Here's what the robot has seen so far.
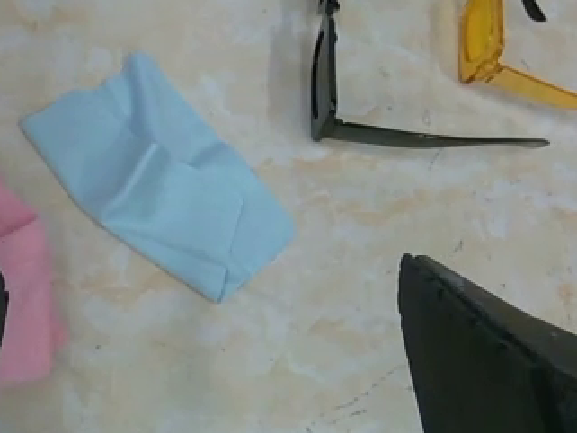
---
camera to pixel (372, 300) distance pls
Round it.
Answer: 39 cm
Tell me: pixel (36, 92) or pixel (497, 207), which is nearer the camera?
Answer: pixel (36, 92)
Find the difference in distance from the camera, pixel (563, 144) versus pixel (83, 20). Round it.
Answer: 9 cm
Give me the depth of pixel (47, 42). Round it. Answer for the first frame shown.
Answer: 37 cm
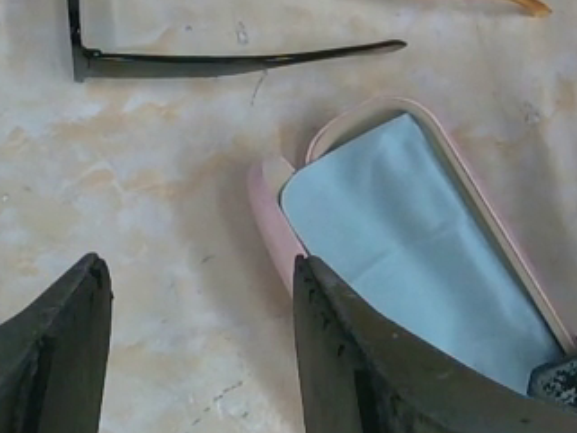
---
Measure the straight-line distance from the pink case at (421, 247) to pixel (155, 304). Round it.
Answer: 11 cm
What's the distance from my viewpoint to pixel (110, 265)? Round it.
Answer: 27 cm
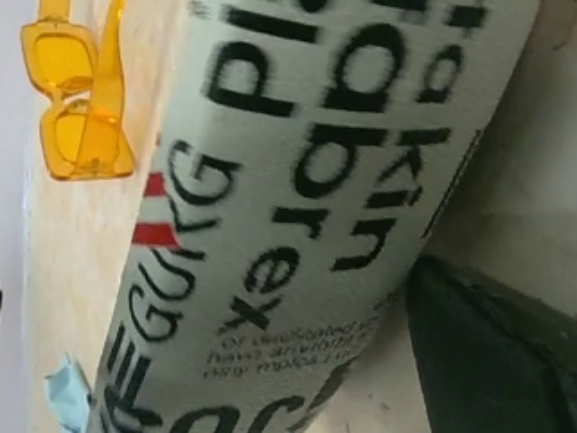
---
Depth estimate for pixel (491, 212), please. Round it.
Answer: 15 cm
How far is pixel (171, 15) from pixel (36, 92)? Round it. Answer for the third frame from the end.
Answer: 9 cm
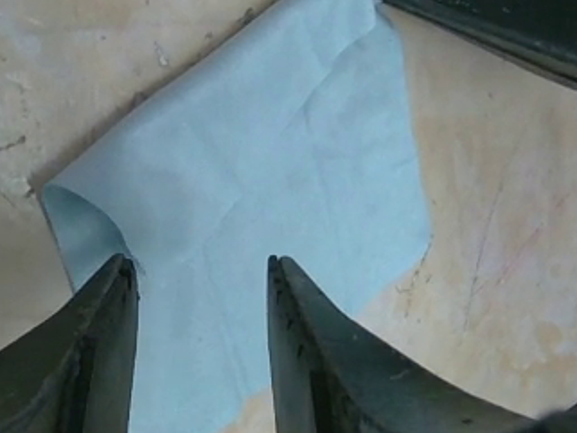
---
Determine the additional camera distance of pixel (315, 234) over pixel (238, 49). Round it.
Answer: 4 cm
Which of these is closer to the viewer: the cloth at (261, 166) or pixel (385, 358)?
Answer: pixel (385, 358)
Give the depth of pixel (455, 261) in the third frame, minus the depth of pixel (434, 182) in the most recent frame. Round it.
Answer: -11 cm
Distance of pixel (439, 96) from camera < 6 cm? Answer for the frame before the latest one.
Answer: no
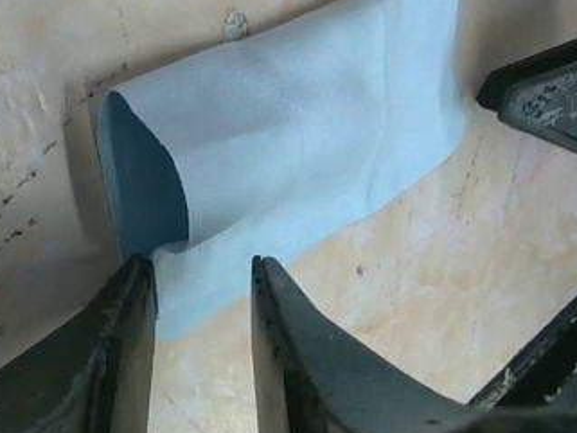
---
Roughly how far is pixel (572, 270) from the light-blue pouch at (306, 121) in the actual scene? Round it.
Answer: 25 cm
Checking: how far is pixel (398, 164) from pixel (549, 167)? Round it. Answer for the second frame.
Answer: 11 cm
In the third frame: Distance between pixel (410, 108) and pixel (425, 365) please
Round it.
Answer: 6 cm
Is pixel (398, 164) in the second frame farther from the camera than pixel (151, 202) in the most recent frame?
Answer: yes
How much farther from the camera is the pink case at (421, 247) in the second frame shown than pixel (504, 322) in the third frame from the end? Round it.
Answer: 18 cm
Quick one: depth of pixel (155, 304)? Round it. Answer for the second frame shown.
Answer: 27 cm
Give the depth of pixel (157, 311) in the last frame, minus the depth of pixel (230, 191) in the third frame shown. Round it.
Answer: 5 cm
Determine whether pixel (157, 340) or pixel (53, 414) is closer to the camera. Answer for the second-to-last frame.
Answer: pixel (53, 414)
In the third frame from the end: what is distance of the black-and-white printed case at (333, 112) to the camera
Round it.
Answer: 10 cm
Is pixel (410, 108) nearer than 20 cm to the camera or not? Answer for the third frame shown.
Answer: yes
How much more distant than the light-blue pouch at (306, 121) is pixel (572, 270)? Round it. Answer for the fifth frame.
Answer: 20 cm
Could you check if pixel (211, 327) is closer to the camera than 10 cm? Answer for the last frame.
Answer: no
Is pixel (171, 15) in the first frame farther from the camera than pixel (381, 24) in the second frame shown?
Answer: yes
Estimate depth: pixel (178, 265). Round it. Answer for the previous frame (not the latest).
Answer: 18 cm
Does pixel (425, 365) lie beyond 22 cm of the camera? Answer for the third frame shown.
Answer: no
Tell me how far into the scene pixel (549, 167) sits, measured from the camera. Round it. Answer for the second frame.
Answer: 36 cm
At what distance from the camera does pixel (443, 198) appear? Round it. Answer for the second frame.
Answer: 29 cm
